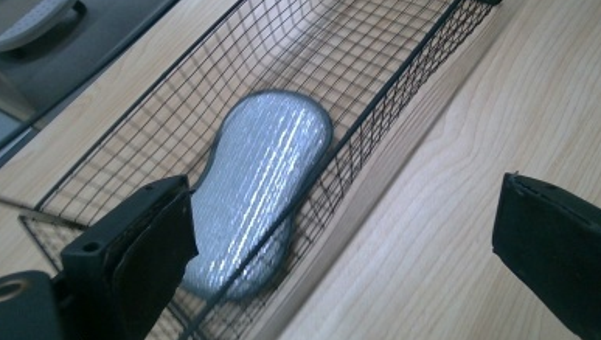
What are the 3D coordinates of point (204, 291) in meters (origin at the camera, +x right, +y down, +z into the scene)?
(-0.066, 0.083, 0.231)

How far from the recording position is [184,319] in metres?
0.249

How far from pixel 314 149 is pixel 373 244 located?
81 millimetres

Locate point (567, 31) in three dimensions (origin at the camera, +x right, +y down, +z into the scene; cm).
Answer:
(21.5, -11.1, 26.5)

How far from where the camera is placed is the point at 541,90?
25.1 cm

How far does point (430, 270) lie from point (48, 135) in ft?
1.315

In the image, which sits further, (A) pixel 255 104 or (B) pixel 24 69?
(B) pixel 24 69

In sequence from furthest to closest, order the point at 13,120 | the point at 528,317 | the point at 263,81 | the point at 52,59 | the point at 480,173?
the point at 52,59 → the point at 13,120 → the point at 263,81 → the point at 480,173 → the point at 528,317

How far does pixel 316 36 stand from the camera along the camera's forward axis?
0.330m

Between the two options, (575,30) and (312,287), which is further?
(575,30)

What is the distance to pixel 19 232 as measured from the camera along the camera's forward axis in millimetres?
326

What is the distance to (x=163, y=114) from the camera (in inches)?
13.32

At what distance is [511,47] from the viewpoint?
0.893 ft

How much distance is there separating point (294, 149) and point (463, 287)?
0.148 metres

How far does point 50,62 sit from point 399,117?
64.74 inches

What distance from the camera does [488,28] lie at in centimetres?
28.5

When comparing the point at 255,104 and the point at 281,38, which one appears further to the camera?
the point at 281,38

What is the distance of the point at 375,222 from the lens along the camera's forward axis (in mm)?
241

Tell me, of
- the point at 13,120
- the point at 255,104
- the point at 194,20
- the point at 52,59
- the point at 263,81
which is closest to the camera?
the point at 255,104

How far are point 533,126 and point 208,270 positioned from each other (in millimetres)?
254

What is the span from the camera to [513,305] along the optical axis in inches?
7.89

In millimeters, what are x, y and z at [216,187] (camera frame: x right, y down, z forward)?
(-64, 13, 259)

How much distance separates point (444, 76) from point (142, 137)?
0.934 ft
